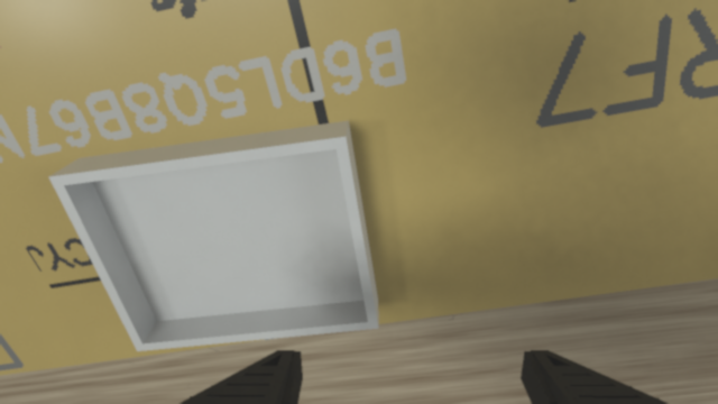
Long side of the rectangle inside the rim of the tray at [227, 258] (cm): 9.5 centimetres
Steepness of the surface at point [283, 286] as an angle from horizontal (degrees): 0 degrees
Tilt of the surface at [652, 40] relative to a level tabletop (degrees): 0 degrees
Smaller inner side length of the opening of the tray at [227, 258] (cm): 7.3 centimetres
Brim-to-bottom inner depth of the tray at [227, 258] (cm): 1.4 centimetres
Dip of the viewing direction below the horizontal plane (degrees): 63 degrees
